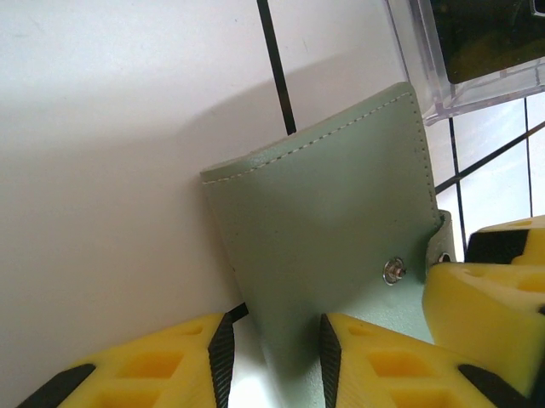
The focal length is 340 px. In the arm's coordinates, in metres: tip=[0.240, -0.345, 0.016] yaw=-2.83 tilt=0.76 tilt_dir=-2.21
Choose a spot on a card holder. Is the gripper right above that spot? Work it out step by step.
Card holder: at (332, 237)
Going straight down, the gripper lands at: (275, 328)
Error right in the picture ≈ 0.010 m
Error up in the picture ≈ 0.026 m
Picture right, in the arm's axes = (cos(yaw), sin(yaw)) = (cos(-2.83), sin(-2.83)) = (-0.952, -0.307)
Picture up, in the arm's axes = (-sin(yaw), cos(yaw)) = (0.307, -0.952)
Move = error right × picture right + error up × picture up = 0.010 × (-0.952, -0.307) + 0.026 × (0.307, -0.952) = (-0.002, -0.028) m
Target = tip + move = (0.240, -0.345) + (-0.002, -0.028) = (0.238, -0.373) m
Length of the move = √((-0.002)² + (-0.028)²) = 0.028 m
Lined up (within 0.02 m)? 0.028 ≥ 0.02, so no
